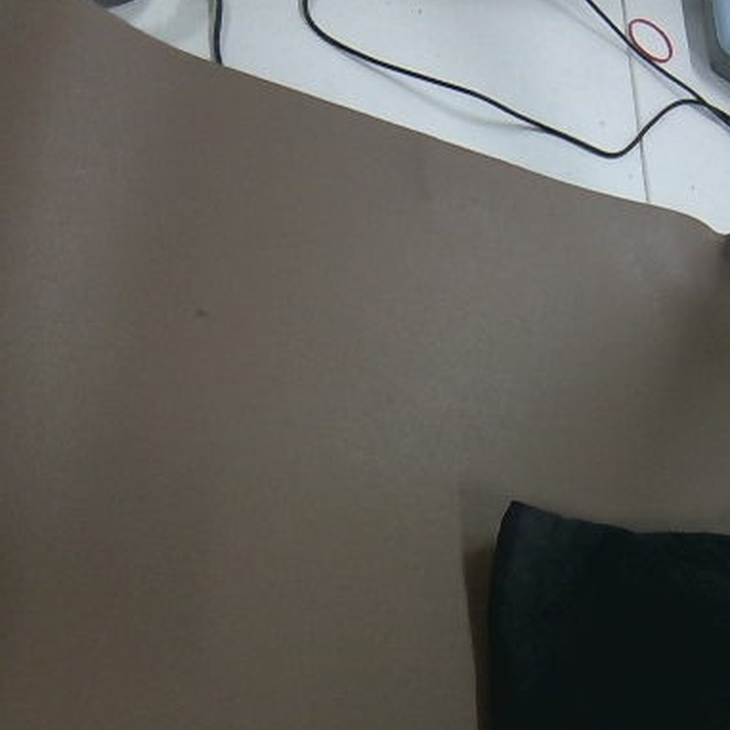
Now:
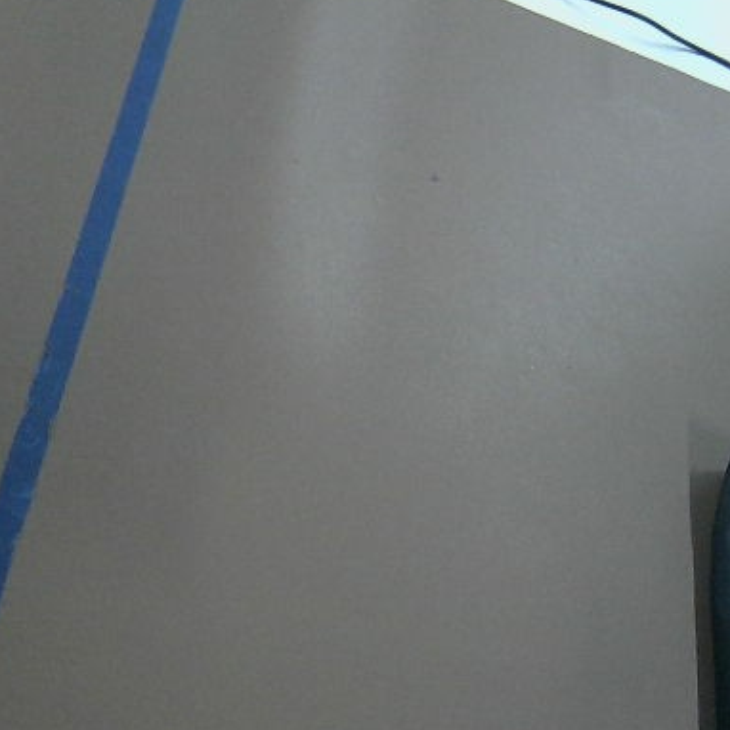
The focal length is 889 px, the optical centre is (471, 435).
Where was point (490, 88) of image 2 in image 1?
[276, 195]
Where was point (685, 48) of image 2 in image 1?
[526, 126]
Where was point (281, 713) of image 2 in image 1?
out of view
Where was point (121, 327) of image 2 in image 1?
out of view
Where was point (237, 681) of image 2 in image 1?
out of view
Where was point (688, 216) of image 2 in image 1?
[527, 333]
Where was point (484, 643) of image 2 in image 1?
out of view
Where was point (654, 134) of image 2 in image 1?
[482, 238]
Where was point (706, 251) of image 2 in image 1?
[549, 373]
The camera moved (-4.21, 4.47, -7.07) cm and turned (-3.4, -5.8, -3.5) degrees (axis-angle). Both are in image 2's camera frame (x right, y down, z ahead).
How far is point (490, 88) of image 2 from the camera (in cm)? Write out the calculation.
In image 1: (276, 195)
Lens distortion: small
Corrected for the turn = (276, 195) rotated by (3.4, 5.8, 3.5) degrees = (382, 133)
Shift in x = 382 - 490 = -108 px
Pixels from centre = 382 - 471 = -89 px
Depth = (focal length × move right - pixels from centre × move ahead) / shift = (889 × (-4.21) - (-89) × (-7.07)) / (-108) = (-3742.69 - 629.23) / (-108) = -4371.92 / (-108) = 40.5 cm
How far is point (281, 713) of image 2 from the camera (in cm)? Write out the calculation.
In image 1: out of view, so can't triangulate
Depth ≈ 28.5 cm
